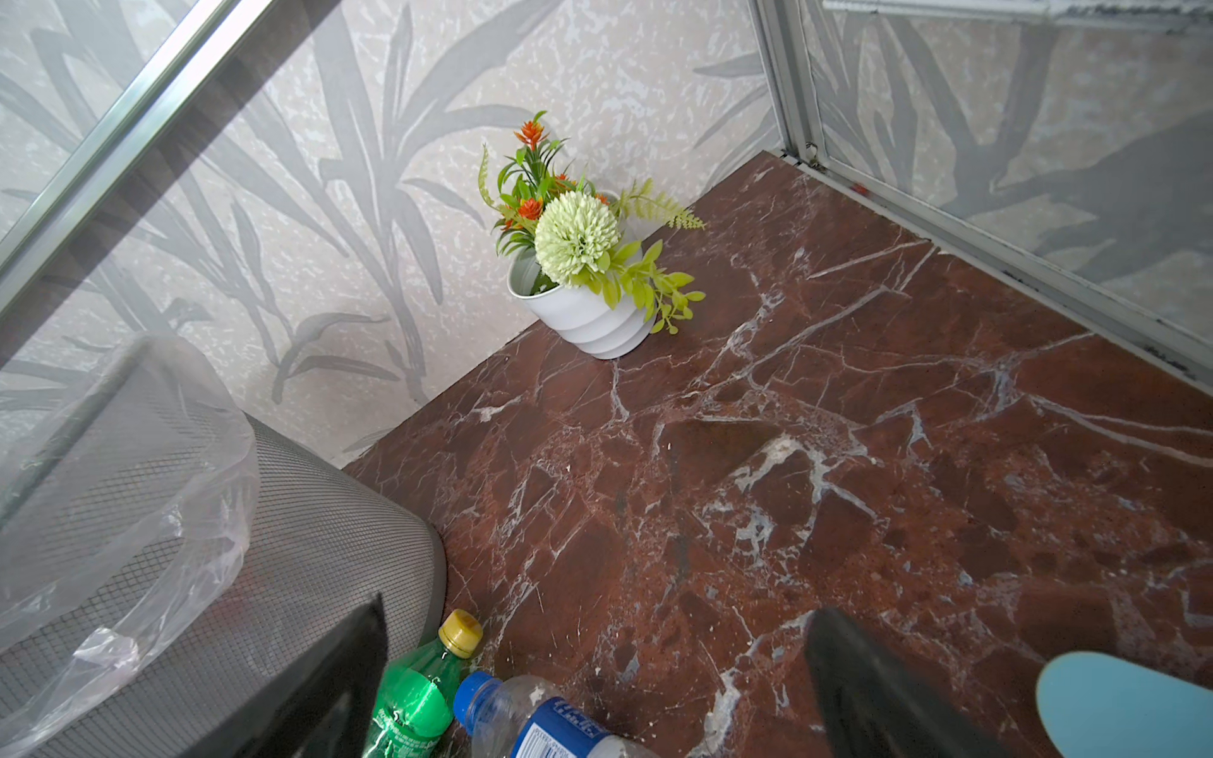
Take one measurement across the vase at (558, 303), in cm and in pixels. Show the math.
Physical size ≈ 14.5 cm
Endpoints: (507, 281), (642, 340)
Apparent size = √((642 - 507)² + (340 - 281)²) = 147 px
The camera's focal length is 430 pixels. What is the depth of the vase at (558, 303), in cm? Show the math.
Depth = focal length · physical size / apparent size = 430 · 14.5 / 147 = 42.4 cm
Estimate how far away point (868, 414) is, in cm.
28.2
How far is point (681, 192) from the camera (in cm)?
53.4
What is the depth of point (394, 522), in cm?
39.4
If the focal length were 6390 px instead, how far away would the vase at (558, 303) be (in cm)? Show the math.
Depth = focal length · physical size / apparent size = 6390 · 14.5 / 147 = 630.3 cm
